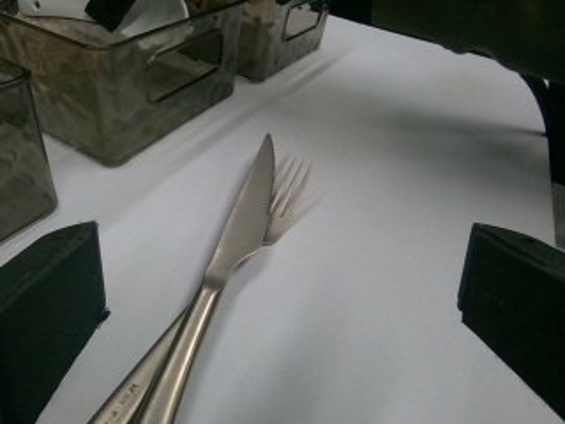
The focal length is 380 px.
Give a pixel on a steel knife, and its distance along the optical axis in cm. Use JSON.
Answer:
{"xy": [244, 212], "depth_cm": 21.0}

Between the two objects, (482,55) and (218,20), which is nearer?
(218,20)

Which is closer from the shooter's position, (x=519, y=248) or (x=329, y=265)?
(x=519, y=248)

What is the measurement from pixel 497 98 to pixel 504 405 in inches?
14.02

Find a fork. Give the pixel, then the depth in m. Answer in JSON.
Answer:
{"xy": [290, 193], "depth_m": 0.252}

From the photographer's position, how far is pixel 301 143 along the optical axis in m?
0.299

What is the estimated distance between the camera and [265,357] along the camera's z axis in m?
0.168

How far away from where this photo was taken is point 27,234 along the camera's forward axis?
188 millimetres

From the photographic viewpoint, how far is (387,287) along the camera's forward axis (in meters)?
0.212

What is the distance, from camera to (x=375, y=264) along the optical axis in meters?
0.222

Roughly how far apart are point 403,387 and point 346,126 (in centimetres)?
21.9

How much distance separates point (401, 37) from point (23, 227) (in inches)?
20.41

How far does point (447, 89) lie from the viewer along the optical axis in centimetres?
42.9

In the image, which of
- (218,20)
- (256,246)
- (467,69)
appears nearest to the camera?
(256,246)

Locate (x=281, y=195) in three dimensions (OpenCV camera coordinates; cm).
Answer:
(-0.1, -1.1, 24.9)

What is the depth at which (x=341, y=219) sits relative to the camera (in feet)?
0.802

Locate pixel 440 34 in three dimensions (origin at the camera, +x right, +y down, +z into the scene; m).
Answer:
(0.124, -0.141, 0.315)

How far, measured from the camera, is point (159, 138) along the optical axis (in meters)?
0.266

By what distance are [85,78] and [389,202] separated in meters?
0.203
